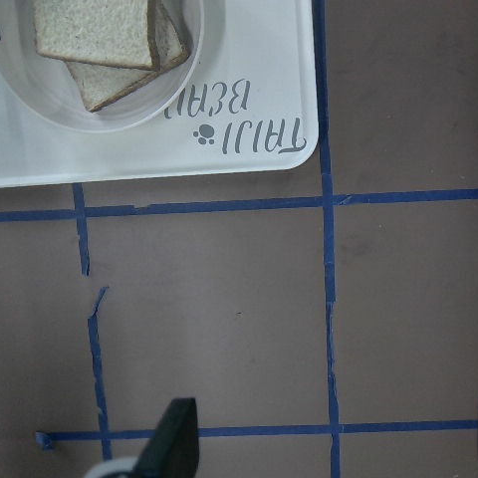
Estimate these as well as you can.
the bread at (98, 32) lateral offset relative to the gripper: left: 18.9 centimetres
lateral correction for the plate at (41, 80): left
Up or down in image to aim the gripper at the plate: up
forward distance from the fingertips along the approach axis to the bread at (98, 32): 25.7 centimetres
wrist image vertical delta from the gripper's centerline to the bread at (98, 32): up: 21.1 centimetres
